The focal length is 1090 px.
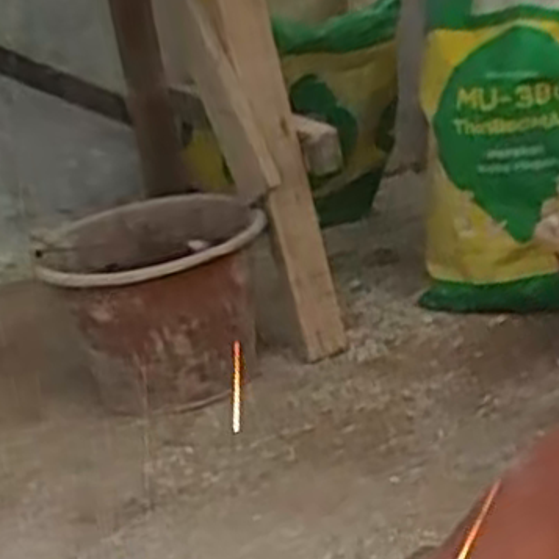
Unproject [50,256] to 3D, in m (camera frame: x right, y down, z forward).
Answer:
(-0.255, -0.026, 1.226)

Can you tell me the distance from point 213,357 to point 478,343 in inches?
13.12

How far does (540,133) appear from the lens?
4.273ft

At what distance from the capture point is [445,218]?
1372 millimetres

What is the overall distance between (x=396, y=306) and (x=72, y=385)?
449mm

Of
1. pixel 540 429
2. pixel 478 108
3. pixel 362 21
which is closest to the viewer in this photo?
pixel 540 429

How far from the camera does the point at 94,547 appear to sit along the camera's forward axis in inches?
40.95

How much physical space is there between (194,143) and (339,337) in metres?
0.395

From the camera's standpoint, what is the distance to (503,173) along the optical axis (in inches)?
51.66

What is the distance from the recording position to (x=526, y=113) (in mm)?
1284

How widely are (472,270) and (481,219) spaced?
69 millimetres

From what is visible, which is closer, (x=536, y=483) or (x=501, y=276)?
(x=536, y=483)

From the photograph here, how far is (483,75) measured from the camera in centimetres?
129.4

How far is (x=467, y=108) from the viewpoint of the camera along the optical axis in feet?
4.272

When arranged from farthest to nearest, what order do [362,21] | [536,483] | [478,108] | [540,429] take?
[362,21], [478,108], [540,429], [536,483]

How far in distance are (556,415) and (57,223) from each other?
3.368 feet

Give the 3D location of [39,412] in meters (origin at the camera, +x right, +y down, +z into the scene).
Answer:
(-0.287, 0.160, 1.313)

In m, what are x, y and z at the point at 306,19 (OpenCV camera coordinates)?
(0.035, -0.342, 1.448)

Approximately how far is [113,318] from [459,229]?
1.483 feet

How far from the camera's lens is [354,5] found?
1483mm

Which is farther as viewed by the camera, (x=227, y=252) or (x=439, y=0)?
(x=439, y=0)

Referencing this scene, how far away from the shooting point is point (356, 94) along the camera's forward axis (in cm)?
159.2

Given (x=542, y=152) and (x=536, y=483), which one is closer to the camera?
(x=536, y=483)
